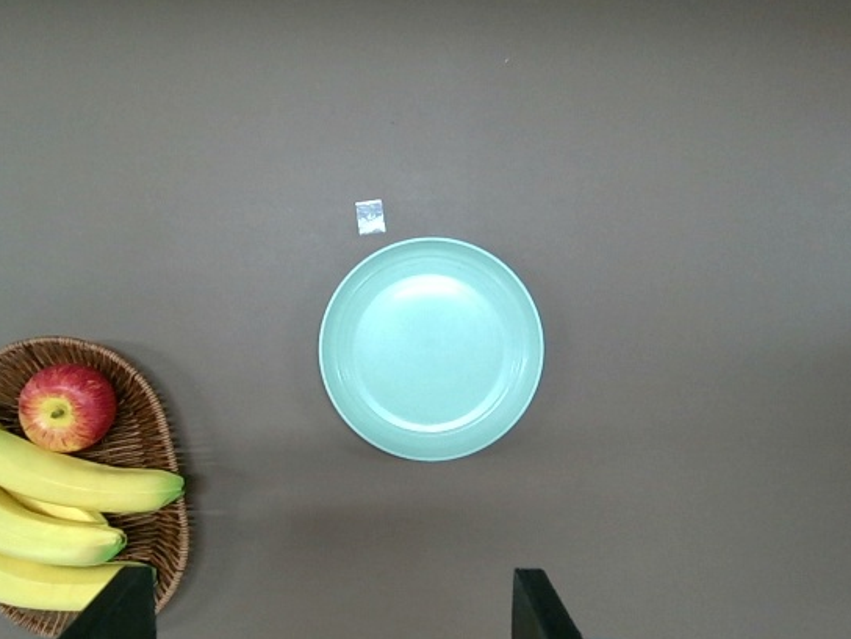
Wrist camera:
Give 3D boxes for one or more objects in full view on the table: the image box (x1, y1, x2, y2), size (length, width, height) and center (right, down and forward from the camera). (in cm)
turquoise plate: [319, 238, 544, 460], [19.1, 19.0, 2.2], [0.5, 2.7, 54.8] cm

